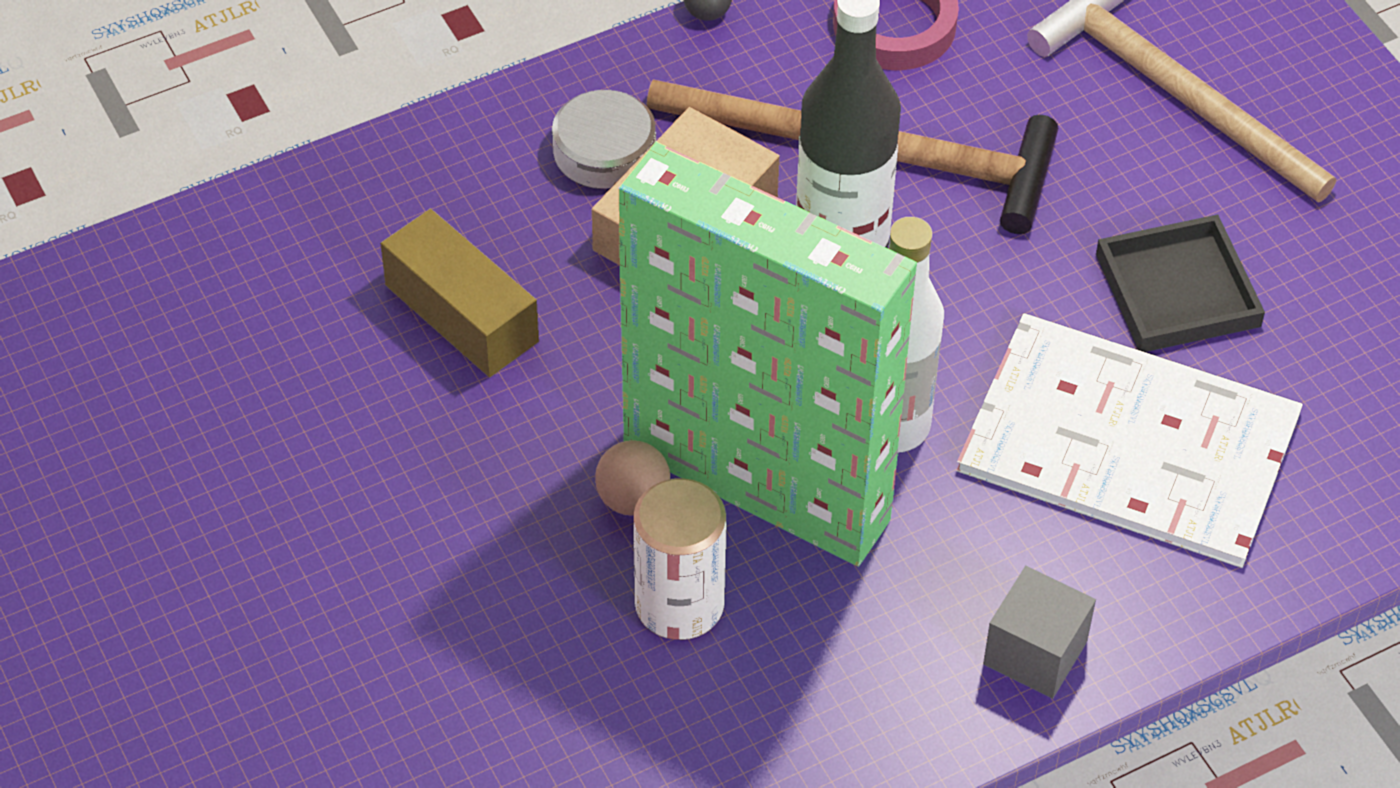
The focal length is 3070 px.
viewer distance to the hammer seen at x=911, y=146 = 2.53 m
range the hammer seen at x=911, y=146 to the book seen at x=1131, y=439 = 0.33 m
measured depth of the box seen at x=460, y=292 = 2.39 m
